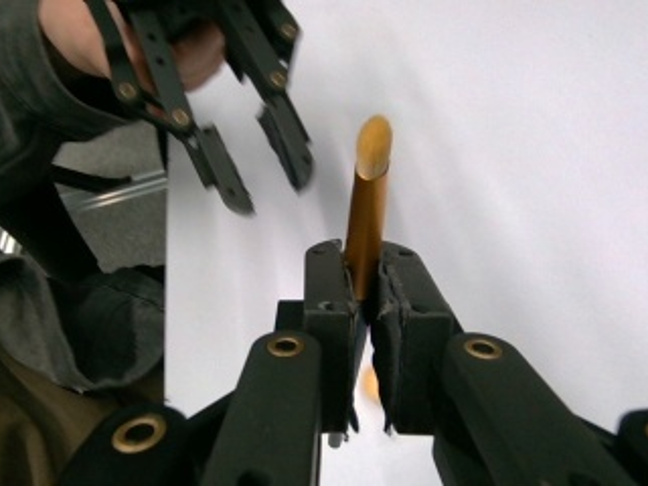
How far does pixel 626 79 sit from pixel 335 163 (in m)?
0.212

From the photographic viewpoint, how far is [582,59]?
0.331m

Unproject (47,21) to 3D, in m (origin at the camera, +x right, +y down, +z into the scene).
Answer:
(-0.162, -0.130, 0.251)

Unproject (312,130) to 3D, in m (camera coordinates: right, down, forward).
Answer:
(-0.009, -0.088, 0.345)

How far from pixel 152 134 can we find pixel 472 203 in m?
1.338

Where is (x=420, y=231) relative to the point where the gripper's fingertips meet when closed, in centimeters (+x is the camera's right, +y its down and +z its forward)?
(5.4, -1.6, 16.2)

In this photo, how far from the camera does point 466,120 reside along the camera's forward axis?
12.57 inches

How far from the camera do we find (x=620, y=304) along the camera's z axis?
226 mm

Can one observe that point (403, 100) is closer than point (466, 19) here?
Yes

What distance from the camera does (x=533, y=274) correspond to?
24.4 centimetres

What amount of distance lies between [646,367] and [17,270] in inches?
15.34

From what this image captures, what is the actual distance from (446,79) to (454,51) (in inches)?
1.42

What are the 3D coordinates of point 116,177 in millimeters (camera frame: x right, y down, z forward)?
(-628, -199, 1310)

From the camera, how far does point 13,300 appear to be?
0.311 m

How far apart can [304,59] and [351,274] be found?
0.349 metres

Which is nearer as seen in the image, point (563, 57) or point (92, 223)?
point (563, 57)

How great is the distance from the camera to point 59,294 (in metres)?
0.391

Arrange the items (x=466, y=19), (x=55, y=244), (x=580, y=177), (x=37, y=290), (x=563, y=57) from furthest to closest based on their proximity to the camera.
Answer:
(x=55, y=244) → (x=466, y=19) → (x=563, y=57) → (x=37, y=290) → (x=580, y=177)

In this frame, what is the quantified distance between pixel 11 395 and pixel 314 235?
24.5cm

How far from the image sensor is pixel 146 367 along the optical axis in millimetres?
331

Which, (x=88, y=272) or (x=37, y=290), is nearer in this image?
(x=37, y=290)

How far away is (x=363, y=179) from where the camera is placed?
0.277ft

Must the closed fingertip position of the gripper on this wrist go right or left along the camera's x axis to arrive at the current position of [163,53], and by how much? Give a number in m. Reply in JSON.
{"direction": "left", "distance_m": 0.076}

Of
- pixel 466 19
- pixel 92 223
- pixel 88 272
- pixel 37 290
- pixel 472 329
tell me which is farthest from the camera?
pixel 92 223

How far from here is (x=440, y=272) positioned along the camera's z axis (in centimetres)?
25.7

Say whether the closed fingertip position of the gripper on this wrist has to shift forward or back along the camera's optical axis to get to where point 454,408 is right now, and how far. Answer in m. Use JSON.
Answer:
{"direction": "back", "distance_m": 0.043}

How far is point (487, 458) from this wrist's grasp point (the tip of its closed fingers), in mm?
61
